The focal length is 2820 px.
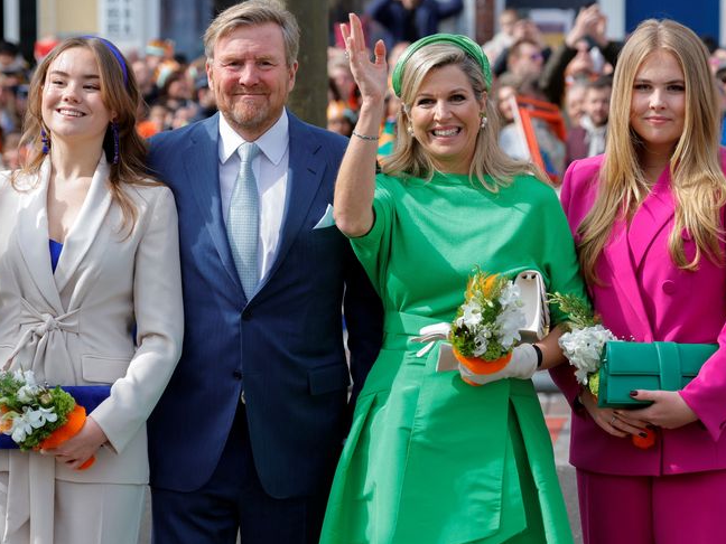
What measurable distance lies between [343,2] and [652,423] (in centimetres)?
2408

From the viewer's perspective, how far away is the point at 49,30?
33131mm

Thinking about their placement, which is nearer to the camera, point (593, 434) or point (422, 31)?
point (593, 434)

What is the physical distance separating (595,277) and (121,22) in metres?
24.6

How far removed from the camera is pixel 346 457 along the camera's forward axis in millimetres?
8117

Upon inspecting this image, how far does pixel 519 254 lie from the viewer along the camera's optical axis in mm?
8027

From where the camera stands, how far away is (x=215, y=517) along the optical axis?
8.43 metres

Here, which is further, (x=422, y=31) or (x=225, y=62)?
(x=422, y=31)

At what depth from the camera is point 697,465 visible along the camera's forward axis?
7819 mm

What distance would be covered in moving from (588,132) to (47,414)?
1179cm

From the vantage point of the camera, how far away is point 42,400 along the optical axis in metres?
7.74

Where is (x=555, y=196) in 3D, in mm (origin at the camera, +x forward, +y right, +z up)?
(8114, 552, 217)

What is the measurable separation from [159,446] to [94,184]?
82 centimetres

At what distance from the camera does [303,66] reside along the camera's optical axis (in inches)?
433

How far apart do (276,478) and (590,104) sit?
34.7 ft

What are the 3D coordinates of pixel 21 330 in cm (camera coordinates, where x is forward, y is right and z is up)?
(807, -98, -17)

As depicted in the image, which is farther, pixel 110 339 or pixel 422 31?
pixel 422 31

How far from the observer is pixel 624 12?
31.2 metres

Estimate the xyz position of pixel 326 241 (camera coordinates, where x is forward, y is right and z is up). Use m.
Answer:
(8.38, -0.11, 0.09)

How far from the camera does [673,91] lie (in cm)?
810

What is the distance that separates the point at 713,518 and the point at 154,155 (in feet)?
6.99
